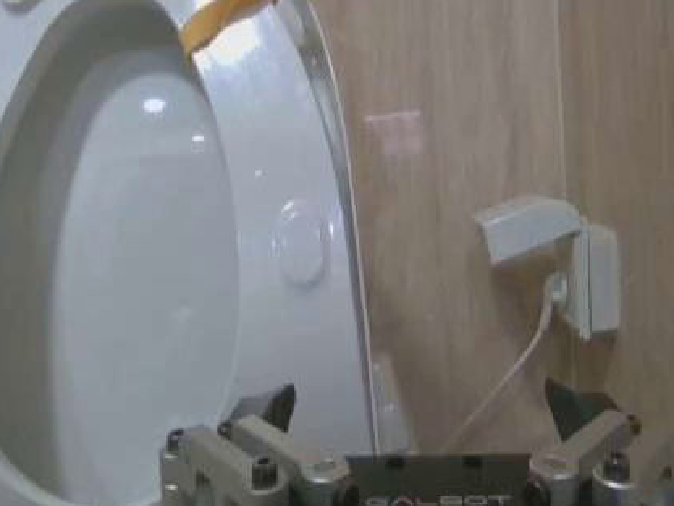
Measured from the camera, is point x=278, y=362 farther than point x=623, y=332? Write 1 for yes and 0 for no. 0
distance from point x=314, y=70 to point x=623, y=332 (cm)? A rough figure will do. 43
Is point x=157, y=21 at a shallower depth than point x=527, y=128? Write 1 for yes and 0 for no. 1
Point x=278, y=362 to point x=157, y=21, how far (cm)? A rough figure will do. 25
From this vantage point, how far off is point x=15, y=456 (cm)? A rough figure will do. 42
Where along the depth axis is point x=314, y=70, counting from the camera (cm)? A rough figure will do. 42
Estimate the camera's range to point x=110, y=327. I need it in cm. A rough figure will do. 46
